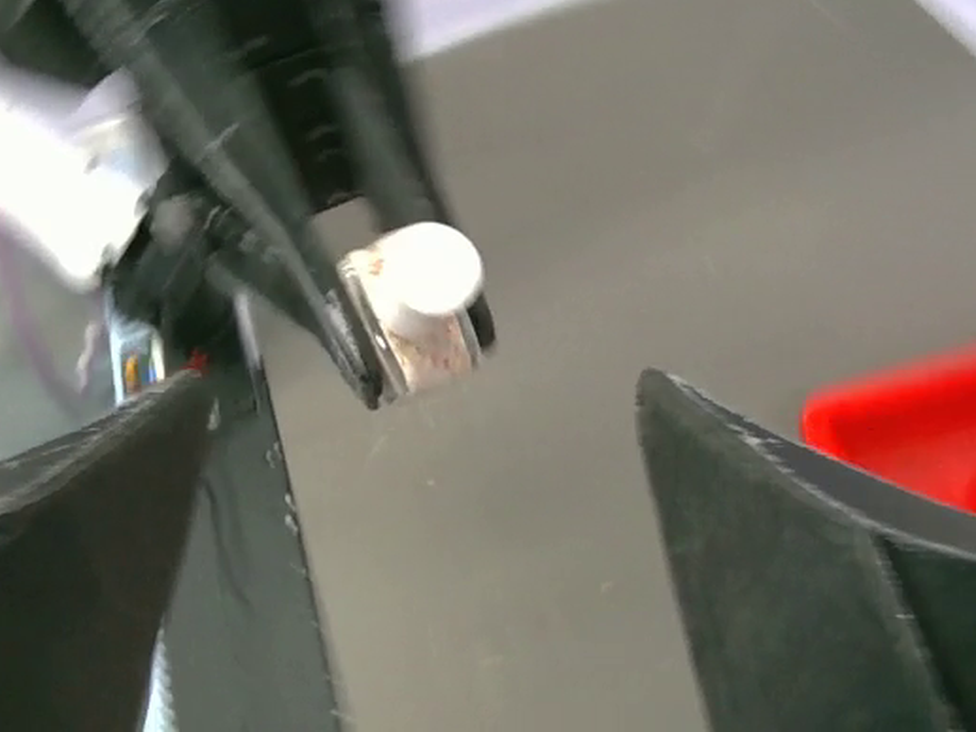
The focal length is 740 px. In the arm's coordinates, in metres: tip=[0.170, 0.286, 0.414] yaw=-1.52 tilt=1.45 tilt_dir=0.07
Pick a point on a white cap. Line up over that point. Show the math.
White cap: pixel (433, 274)
Where the gripper would land: (523, 647)
Offset right in the picture ≈ 0.002 m
Offset up in the picture ≈ 0.023 m
Picture right, in the arm's axes = (cos(yaw), sin(yaw)) = (cos(-1.52), sin(-1.52)) = (0.051, -0.999)
Picture up, in the arm's axes = (-sin(yaw), cos(yaw)) = (0.999, 0.051)
Move = offset right * picture right + offset up * picture up = 0.002 * (0.051, -0.999) + 0.023 * (0.999, 0.051) = (0.023, -0.001) m
Goal = tip + move = (0.170, 0.286) + (0.023, -0.001) = (0.193, 0.285) m
Length of the move = sqrt(0.023^2 + (-0.001)^2) = 0.023 m
Lined up already (within 0.02 m)? 0.023 >= 0.02, so no
